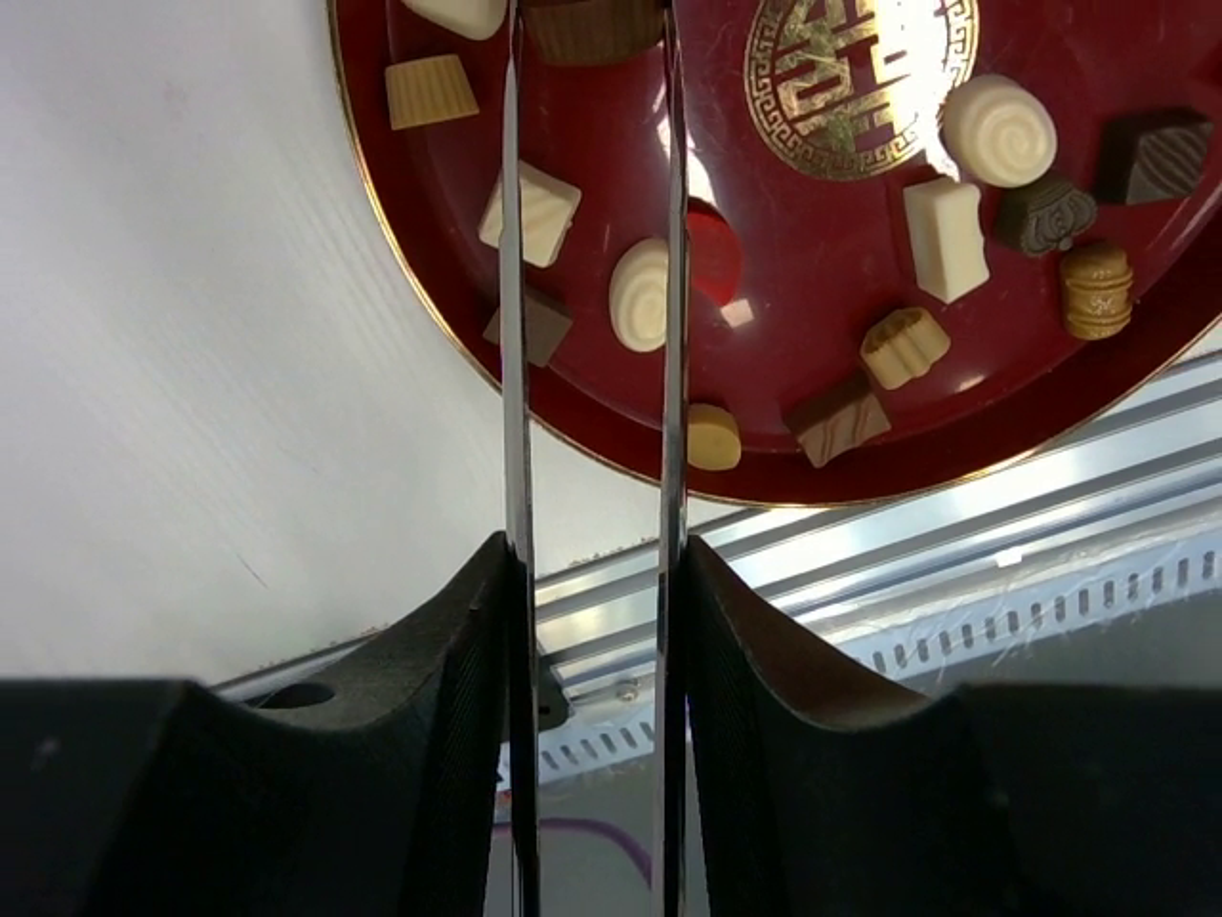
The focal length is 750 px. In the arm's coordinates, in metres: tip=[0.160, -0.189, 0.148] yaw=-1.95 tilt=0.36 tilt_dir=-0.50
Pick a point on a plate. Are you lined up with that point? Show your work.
Plate: at (816, 214)
Going straight down, the gripper lands at: (582, 324)
Gap right in the picture ≈ 0.079 m
Gap up in the picture ≈ 0.038 m
Picture right, in the arm's axes = (cos(yaw), sin(yaw)) = (cos(-1.95), sin(-1.95)) = (-0.370, -0.929)
Picture up, in the arm's axes = (-sin(yaw), cos(yaw)) = (0.929, -0.370)
Move = gap right × picture right + gap up × picture up = 0.079 × (-0.370, -0.929) + 0.038 × (0.929, -0.370) = (0.006, -0.087) m
Goal = tip + move = (0.160, -0.189) + (0.006, -0.087) = (0.166, -0.276) m
Length of the move = √(0.006² + (-0.087)²) = 0.087 m
Lined up (within 0.02 m)? 0.087 ≥ 0.02, so no
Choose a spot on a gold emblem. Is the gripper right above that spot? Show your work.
Gold emblem: at (850, 77)
Going straight down, the gripper lands at: (582, 324)
Gap right in the picture ≈ 0.083 m
Gap up in the picture ≈ 0.079 m
Picture right, in the arm's axes = (cos(yaw), sin(yaw)) = (cos(-1.95), sin(-1.95)) = (-0.370, -0.929)
Picture up, in the arm's axes = (-sin(yaw), cos(yaw)) = (0.929, -0.370)
Move = gap right × picture right + gap up × picture up = 0.083 × (-0.370, -0.929) + 0.079 × (0.929, -0.370) = (0.043, -0.106) m
Goal = tip + move = (0.160, -0.189) + (0.043, -0.106) = (0.203, -0.295) m
Length of the move = √(0.043² + (-0.106)²) = 0.114 m
Lined up (within 0.02 m)? 0.114 ≥ 0.02, so no
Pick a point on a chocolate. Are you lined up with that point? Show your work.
Chocolate: at (1152, 153)
Going straight down, the gripper lands at: (582, 324)
Gap right in the picture ≈ 0.176 m
Gap up in the picture ≈ 0.059 m
Picture right, in the arm's axes = (cos(yaw), sin(yaw)) = (cos(-1.95), sin(-1.95)) = (-0.370, -0.929)
Picture up, in the arm's axes = (-sin(yaw), cos(yaw)) = (0.929, -0.370)
Move = gap right × picture right + gap up × picture up = 0.176 × (-0.370, -0.929) + 0.059 × (0.929, -0.370) = (-0.010, -0.185) m
Goal = tip + move = (0.160, -0.189) + (-0.010, -0.185) = (0.150, -0.374) m
Length of the move = √((-0.010)² + (-0.185)²) = 0.185 m
Lined up (within 0.02 m)? 0.185 ≥ 0.02, so no
